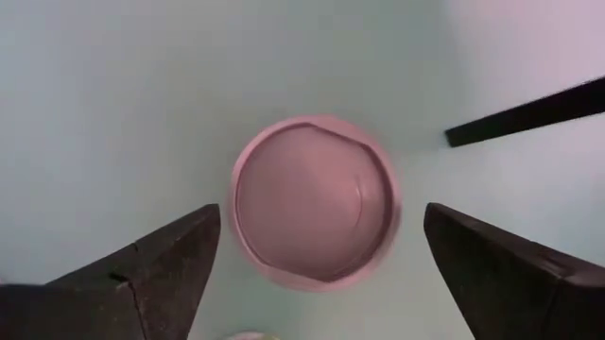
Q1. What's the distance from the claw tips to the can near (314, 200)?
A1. 11mm.

